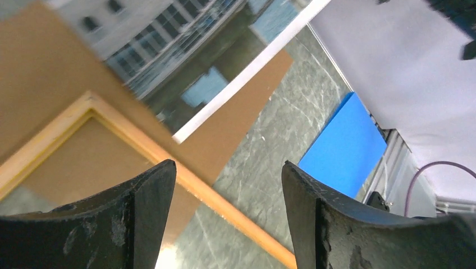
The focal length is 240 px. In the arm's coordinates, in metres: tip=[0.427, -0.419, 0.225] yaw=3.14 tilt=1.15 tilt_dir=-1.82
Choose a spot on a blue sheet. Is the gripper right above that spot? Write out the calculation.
Blue sheet: at (344, 153)
Where the gripper would land: (159, 174)
Offset right in the image ~ 0.371 m
Offset up in the image ~ 0.053 m
Image right, in the arm's axes = (cos(yaw), sin(yaw)) = (cos(3.14), sin(3.14)) = (-1.000, 0.002)
Image up, in the arm's axes = (-sin(yaw), cos(yaw)) = (-0.002, -1.000)
Move = offset right * image right + offset up * image up = 0.371 * (-1.000, 0.002) + 0.053 * (-0.002, -1.000) = (-0.371, -0.052) m
Goal = tip + move = (0.427, -0.419) + (-0.371, -0.052) = (0.056, -0.471) m
Distance to move = sqrt((-0.371)**2 + (-0.052)**2) = 0.375 m
Lined up (within 0.02 m)? 0.375 >= 0.02, so no
